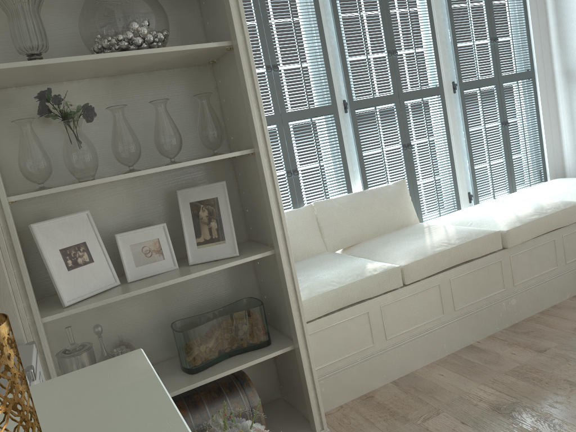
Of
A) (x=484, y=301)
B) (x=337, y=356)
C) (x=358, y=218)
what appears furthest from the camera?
(x=358, y=218)

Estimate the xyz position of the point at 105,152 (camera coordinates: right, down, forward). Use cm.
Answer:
(-73, -25, 201)

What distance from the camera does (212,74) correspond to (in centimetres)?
218

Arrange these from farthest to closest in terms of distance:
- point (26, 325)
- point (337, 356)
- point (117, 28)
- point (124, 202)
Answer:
point (337, 356) → point (124, 202) → point (117, 28) → point (26, 325)

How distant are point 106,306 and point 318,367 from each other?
111 centimetres

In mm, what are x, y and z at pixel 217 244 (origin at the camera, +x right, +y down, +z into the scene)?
(-280, 114, 1997)

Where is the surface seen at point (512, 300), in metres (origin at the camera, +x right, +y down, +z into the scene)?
(1.41, 0.53, 3.13)

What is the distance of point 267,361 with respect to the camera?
237cm

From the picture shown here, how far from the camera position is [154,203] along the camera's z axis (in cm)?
210

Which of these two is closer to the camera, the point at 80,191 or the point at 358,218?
the point at 80,191

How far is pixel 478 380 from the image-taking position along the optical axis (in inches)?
102

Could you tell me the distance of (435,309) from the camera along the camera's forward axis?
2.87m

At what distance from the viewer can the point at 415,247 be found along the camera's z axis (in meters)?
2.95

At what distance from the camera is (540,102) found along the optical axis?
4284 mm

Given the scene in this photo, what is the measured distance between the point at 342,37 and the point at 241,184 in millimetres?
1750

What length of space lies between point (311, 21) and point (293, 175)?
41.2 inches

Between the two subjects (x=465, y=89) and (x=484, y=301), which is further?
(x=465, y=89)

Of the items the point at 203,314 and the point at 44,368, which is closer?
the point at 44,368

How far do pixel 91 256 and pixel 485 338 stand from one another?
7.70ft

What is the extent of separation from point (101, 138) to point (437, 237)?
202 centimetres

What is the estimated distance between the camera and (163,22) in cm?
182

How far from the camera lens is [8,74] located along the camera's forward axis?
1.64m

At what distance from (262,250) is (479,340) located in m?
1.72
